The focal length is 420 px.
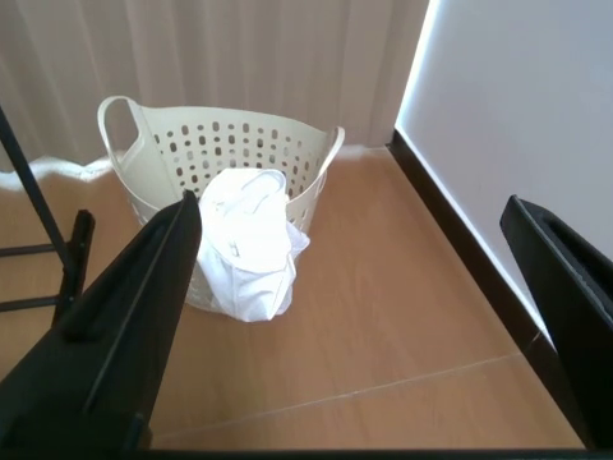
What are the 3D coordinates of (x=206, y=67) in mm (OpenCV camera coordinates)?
(-271, -440, 1133)

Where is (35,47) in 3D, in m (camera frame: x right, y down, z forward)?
(-0.634, -0.426, 0.988)

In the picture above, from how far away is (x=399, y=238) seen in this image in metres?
1.135

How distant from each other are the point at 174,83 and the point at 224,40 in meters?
0.190

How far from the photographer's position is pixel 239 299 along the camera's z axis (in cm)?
66.7

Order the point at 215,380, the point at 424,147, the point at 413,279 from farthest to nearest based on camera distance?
the point at 424,147, the point at 413,279, the point at 215,380

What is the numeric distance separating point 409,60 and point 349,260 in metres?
0.631

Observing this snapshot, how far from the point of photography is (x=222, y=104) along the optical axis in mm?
1224

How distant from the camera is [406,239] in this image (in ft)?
3.716

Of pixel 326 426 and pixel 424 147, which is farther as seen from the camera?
pixel 424 147

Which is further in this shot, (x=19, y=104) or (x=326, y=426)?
(x=19, y=104)

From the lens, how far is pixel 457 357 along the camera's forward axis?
2.872 feet

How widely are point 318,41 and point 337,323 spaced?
30.12 inches

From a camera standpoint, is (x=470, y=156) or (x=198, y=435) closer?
(x=198, y=435)

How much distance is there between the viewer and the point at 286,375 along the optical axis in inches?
32.64

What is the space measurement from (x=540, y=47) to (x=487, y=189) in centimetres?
33.8

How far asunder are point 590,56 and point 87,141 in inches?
47.81

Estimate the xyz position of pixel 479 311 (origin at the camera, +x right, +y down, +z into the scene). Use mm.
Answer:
(407, 191, 969)

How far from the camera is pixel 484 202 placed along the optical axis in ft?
3.382

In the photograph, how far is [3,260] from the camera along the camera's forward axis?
3.262 ft

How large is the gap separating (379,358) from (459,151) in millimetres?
593

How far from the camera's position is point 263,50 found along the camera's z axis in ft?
3.745

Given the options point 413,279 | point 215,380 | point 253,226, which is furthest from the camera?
point 413,279
